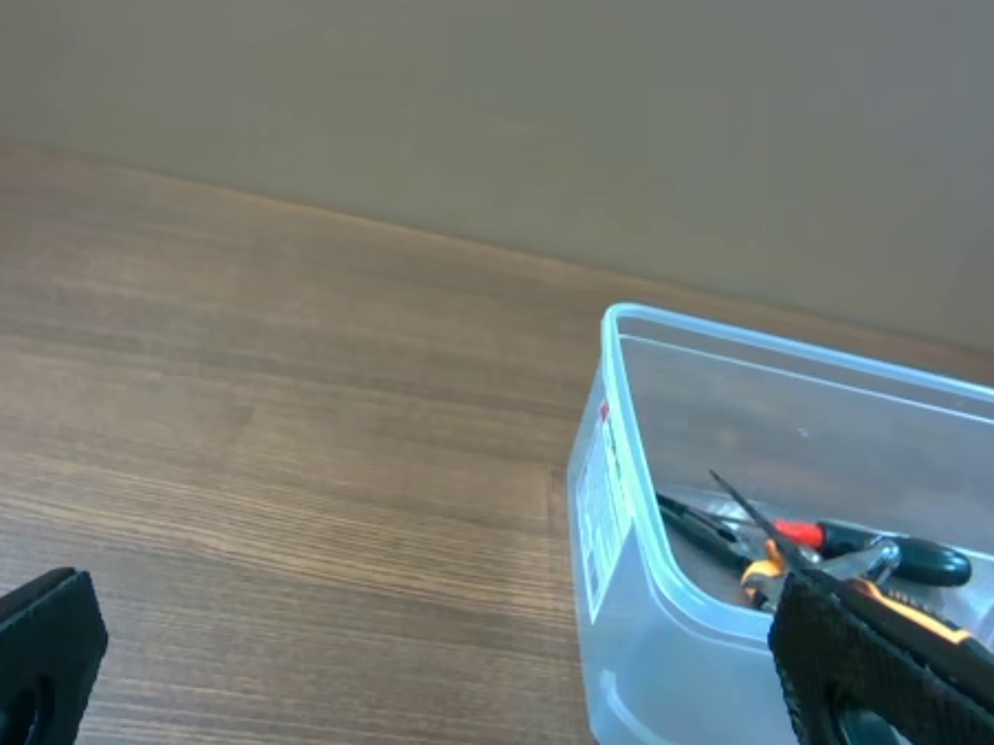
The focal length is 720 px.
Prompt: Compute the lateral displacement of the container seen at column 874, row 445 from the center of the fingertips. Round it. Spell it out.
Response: Right twenty-two centimetres.

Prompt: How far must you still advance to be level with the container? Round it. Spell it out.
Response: Twenty-three centimetres.

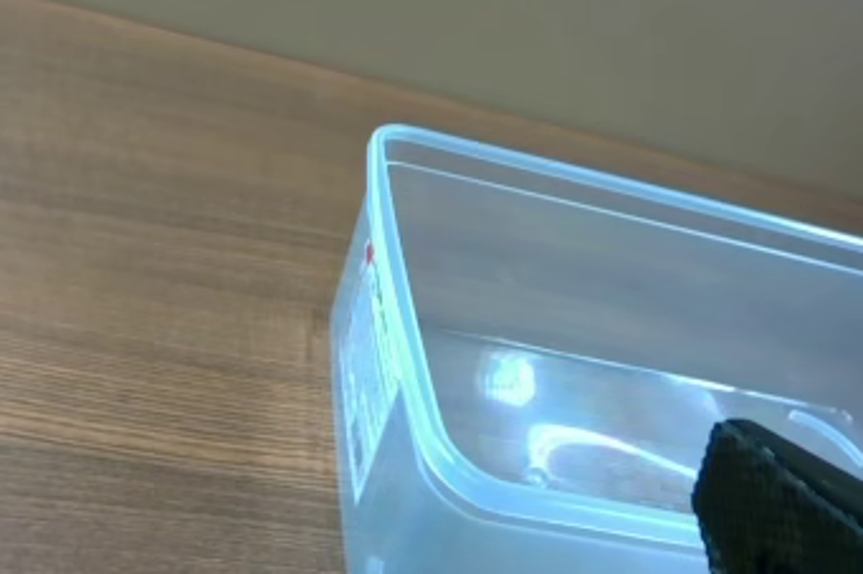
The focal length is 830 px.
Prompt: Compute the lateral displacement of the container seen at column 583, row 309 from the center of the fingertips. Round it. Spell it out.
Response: Right twelve centimetres.

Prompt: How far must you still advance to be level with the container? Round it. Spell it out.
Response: Twenty-five centimetres.

